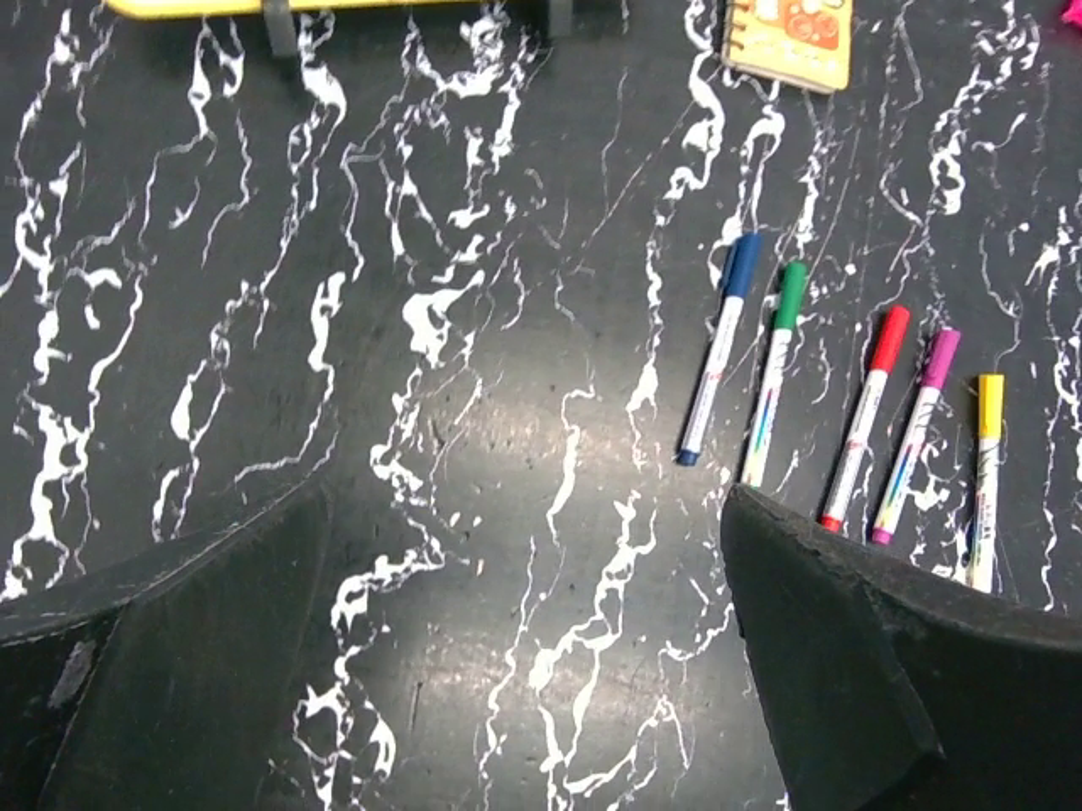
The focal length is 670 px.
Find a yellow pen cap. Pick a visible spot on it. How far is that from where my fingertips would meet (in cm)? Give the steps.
Where the fingertips would meet: at (521, 494), depth ≈ 14.9 cm
Yellow pen cap: at (989, 389), depth ≈ 40.3 cm
Ahead = object depth - fingertip depth = 40.3 - 14.9 = 25.4 cm
Right of the fingertips ≈ 28.5 cm
Down from the fingertips ≈ -3.1 cm
Straight-line distance = √(ahead² + right² + down²) = √(25.4² + 28.5² + (-3.1)²) = 38.3 cm
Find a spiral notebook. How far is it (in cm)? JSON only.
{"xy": [786, 41], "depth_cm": 39.8}
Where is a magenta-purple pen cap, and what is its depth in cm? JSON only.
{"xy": [944, 342], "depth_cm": 40.1}
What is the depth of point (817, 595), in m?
0.10
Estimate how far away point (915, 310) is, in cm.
41.0
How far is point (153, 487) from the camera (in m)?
0.32
